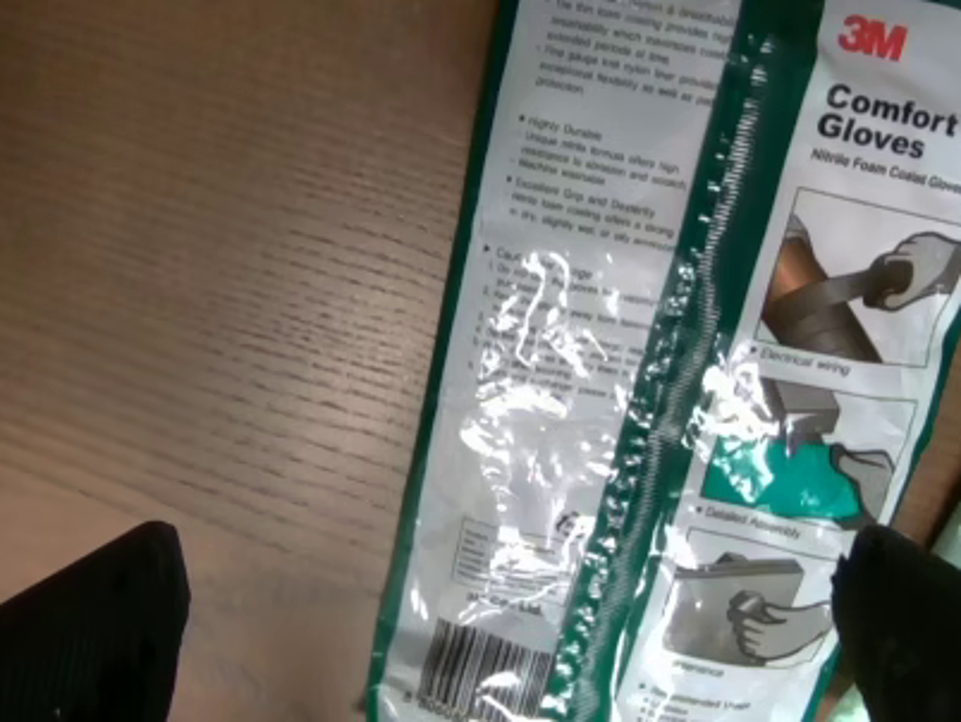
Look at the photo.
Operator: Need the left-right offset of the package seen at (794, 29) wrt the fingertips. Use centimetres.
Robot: right by 6.7
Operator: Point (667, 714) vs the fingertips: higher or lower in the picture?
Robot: lower
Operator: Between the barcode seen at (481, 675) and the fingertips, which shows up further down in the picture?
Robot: the barcode seen at (481, 675)
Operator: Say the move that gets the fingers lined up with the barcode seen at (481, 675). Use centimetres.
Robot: left by 0.6, down by 13.0
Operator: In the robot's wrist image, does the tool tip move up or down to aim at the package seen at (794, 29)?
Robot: up
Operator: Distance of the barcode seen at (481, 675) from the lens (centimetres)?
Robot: 22.9
